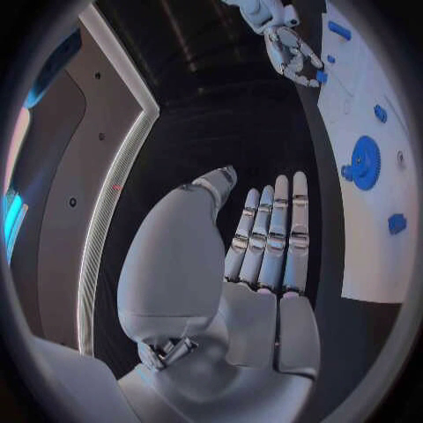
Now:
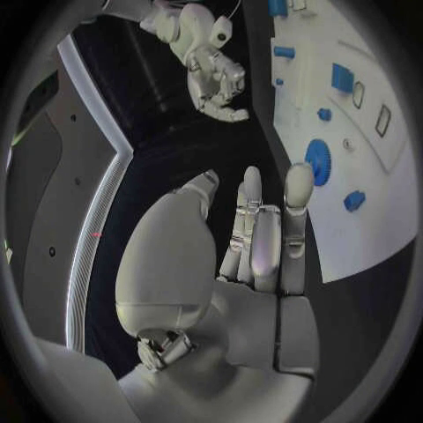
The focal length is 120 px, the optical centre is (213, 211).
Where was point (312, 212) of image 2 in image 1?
[348, 215]
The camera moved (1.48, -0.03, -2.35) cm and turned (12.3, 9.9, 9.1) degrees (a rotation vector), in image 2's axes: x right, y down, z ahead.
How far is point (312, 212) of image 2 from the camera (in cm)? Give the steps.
In image 1: (348, 215)
Lens distortion: too large to triangulate
Depth: about 18.7 cm
